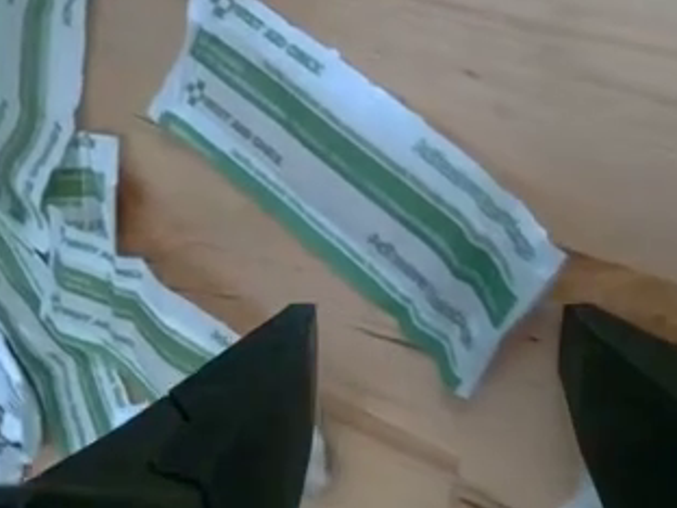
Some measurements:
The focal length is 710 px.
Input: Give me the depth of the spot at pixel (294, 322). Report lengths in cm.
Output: Roughly 9.8 cm from the viewpoint.
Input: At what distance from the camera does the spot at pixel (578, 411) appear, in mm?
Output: That's 99 mm.
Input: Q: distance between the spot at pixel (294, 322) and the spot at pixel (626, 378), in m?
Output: It's about 0.043 m.
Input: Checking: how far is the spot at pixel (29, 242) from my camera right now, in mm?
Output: It's 168 mm away.
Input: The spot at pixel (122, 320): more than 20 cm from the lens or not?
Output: No
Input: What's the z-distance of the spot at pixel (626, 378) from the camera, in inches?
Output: About 3.3 in from the camera.
